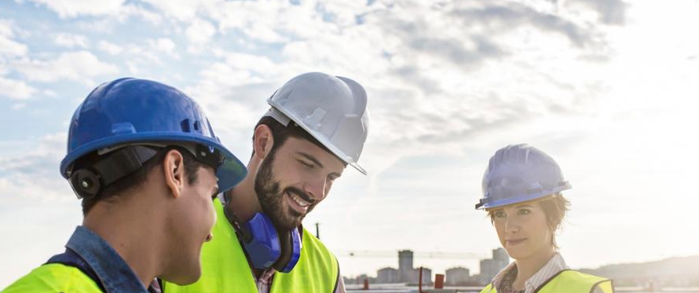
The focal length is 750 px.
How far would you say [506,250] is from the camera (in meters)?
4.40

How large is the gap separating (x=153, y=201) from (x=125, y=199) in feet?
0.25

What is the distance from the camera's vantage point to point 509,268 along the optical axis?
461 cm

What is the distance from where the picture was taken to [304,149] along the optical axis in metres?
3.59

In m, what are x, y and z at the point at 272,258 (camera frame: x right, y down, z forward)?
(-0.33, 0.48, 3.19)

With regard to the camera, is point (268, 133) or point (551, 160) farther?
point (551, 160)

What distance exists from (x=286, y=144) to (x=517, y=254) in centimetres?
159

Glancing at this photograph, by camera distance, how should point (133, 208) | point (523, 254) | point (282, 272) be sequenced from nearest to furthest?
point (133, 208) < point (282, 272) < point (523, 254)

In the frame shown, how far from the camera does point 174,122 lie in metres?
2.25

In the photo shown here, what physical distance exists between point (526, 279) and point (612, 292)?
514 millimetres

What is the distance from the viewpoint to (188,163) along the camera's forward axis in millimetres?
2187

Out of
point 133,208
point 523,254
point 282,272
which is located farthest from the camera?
point 523,254

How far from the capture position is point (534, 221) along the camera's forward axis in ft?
14.5

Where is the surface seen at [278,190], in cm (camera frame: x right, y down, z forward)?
(-32, 20, 341)

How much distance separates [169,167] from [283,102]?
1.76m

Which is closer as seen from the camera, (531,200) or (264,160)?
(264,160)

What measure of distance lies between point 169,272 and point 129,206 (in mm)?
241

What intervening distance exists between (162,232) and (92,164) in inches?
11.4

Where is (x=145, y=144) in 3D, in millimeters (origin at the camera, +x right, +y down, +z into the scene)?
(-581, -4, 2144)

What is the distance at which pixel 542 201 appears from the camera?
4.54 metres

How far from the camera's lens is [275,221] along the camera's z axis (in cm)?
334

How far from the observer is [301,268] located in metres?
3.50
